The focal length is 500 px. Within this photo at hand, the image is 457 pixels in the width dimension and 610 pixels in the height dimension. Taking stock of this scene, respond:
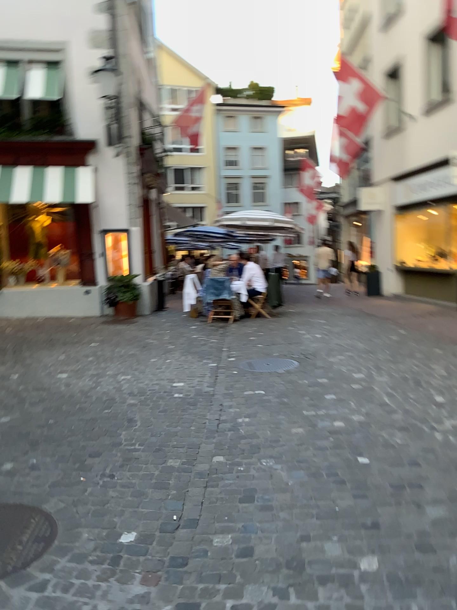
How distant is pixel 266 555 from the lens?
224 cm

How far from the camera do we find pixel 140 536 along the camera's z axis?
241cm

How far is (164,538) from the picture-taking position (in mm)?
2389

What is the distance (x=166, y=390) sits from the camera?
486 cm

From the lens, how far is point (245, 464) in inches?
125

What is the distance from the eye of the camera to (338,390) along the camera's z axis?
4.66 meters

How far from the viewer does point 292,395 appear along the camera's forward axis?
15.1ft

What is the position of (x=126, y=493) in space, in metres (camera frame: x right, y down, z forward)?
(-0.57, 1.09, 2.83)

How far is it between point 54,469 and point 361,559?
1.90m

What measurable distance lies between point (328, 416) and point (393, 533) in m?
1.63

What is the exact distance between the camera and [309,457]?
10.6ft

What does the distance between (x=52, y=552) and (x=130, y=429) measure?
1.60 m

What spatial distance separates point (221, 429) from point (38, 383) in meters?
2.16

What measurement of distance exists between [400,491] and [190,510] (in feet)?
3.75

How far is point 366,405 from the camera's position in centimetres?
422

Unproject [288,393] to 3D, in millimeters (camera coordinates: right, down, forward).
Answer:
(563, 882, 4691)

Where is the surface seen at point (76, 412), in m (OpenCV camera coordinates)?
(-1.26, 0.95, 4.21)
